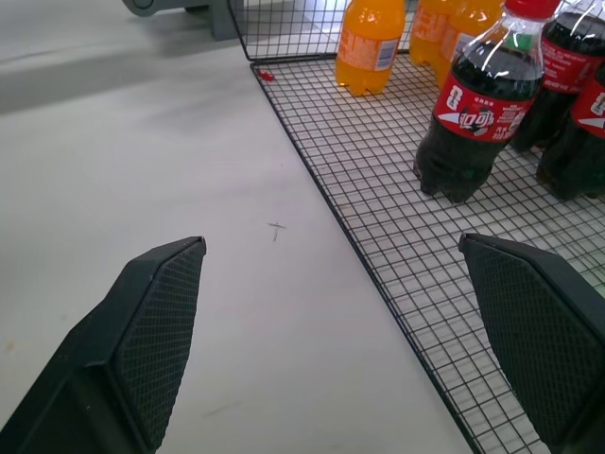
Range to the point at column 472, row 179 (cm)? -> About 29.5 centimetres.
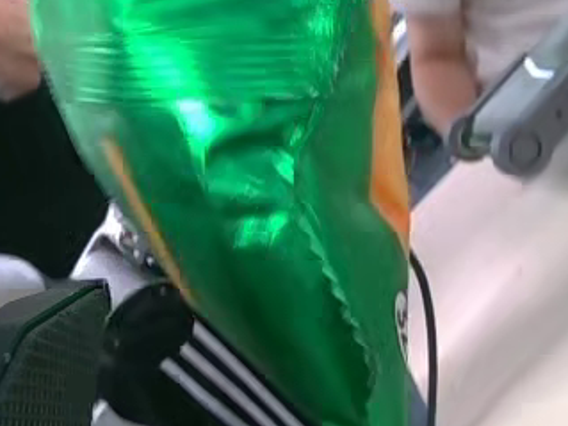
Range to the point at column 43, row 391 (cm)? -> About 7.6 centimetres.
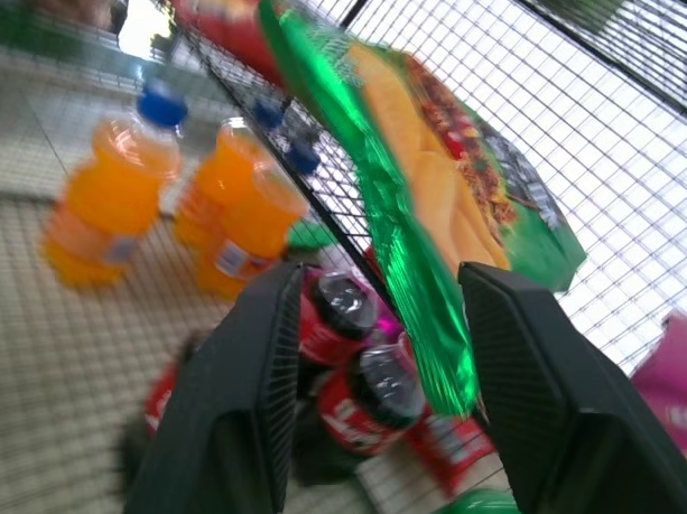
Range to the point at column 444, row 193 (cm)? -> About 14.5 centimetres.
